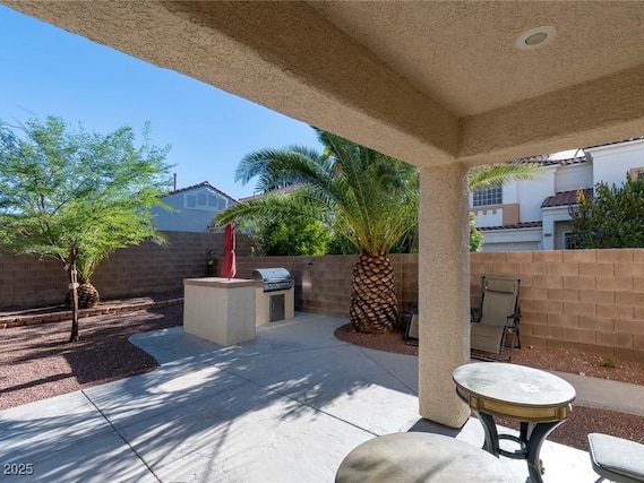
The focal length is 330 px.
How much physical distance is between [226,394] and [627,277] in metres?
6.71

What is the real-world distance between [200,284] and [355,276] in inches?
143

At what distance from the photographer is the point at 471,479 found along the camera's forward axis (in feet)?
5.22

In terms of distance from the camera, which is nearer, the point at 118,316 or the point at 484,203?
the point at 118,316

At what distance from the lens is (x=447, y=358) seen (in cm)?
344

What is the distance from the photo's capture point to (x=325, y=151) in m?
7.74

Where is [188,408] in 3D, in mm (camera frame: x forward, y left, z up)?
(4059, 1635, -2059)

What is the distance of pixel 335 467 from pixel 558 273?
5586mm

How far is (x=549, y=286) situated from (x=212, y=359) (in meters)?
6.51

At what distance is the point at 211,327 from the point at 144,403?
304 centimetres

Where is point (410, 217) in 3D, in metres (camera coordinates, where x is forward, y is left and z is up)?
(7.75, -2.12, 0.57)

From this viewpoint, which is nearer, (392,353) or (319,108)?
(319,108)

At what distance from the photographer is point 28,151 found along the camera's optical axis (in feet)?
22.1

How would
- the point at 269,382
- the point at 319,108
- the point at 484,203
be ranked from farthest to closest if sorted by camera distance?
1. the point at 484,203
2. the point at 269,382
3. the point at 319,108

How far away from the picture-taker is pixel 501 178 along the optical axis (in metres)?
7.25

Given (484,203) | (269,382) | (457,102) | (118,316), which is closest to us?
(457,102)

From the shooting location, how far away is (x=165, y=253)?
46.9ft

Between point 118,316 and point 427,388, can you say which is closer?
point 427,388

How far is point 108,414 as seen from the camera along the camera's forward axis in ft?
12.9

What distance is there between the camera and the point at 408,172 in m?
7.03

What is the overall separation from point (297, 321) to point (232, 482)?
641 centimetres

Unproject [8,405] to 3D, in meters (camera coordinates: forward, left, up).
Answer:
(4.28, 3.99, -2.09)

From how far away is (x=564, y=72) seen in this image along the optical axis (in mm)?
2479
